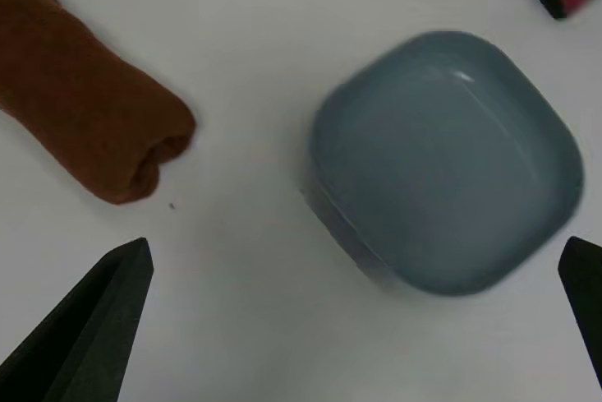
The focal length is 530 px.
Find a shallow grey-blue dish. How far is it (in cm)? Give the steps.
Location: (448, 156)
Edge pixels: (367, 68), (523, 261)
Size in pixels = √((523 - 367)² + (261 - 68)²) = 248 px
Actual size ≈ 13.6 cm
Depth = focal length × actual size / size in pixels = 530 × 13.6 / 248 = 29.1 cm
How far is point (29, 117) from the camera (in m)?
0.243
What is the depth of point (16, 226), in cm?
27.5
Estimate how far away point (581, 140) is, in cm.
32.6
